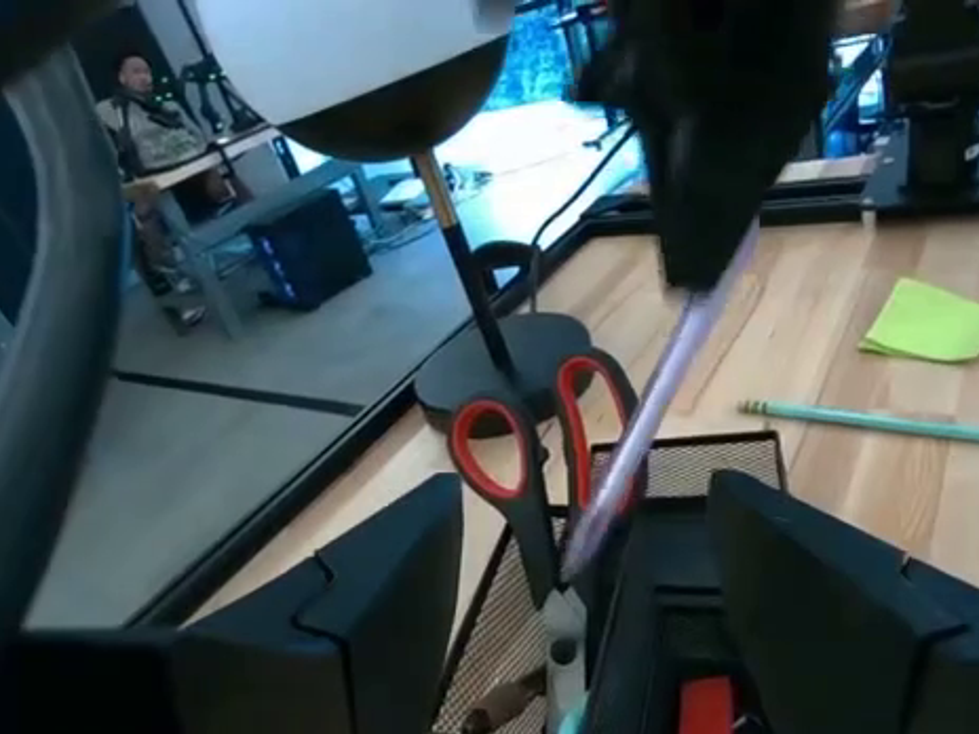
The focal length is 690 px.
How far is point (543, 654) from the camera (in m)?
0.259
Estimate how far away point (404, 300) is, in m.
3.134
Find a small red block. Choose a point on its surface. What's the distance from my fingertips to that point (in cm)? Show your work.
Where the fingertips would meet: pixel (591, 504), depth: about 11.0 cm
Small red block: pixel (705, 707), depth: about 27.7 cm
Forward = object depth - fingertip depth = 27.7 - 11.0 = 16.7 cm
Right of the fingertips: about 6.3 cm
Down from the fingertips: about 11.2 cm
Total distance = sqrt(forward^2 + right^2 + down^2) = sqrt(16.7^2 + 6.3^2 + 11.2^2) = 21.1 cm
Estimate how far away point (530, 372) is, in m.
0.538
